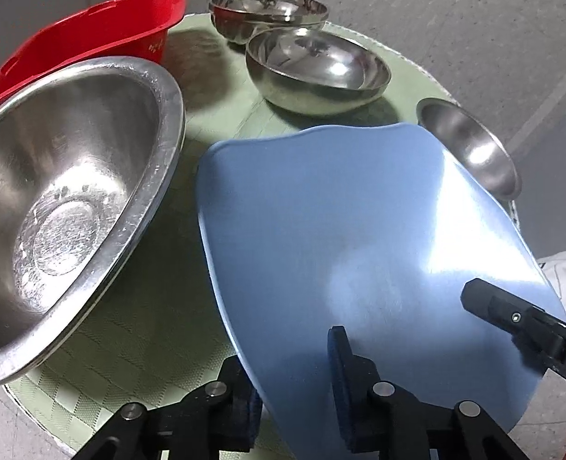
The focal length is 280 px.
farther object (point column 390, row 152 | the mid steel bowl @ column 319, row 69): mid steel bowl @ column 319, row 69
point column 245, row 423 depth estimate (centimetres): 6.5
